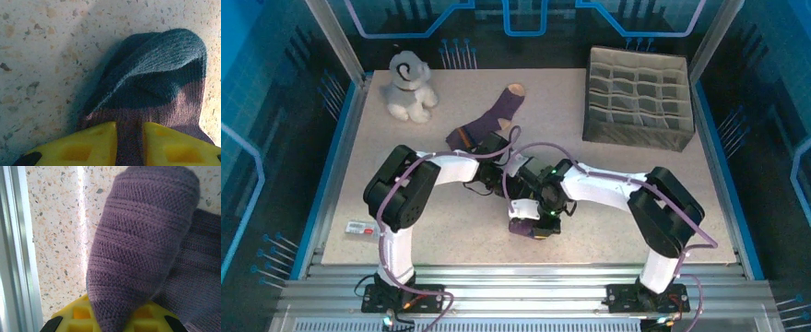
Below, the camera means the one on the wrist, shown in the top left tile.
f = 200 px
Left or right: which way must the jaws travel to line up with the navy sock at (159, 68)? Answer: right
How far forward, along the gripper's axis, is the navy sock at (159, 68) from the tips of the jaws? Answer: ~2.3 centimetres
